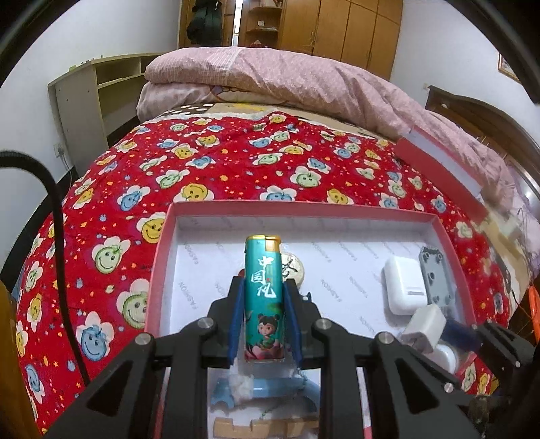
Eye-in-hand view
- estimated depth of the spot at (237, 339): 3.3 inches.
- farther from lens, the shallow pink cardboard box at (303, 207) or the teal printed lighter at (263, 297): The shallow pink cardboard box.
- viewer distance to the spot at (405, 104): 20.3 inches.
- more distant: the spot at (234, 187) or the spot at (145, 340): The spot at (234, 187).
- the spot at (429, 208) distance to camera: 9.8 inches.
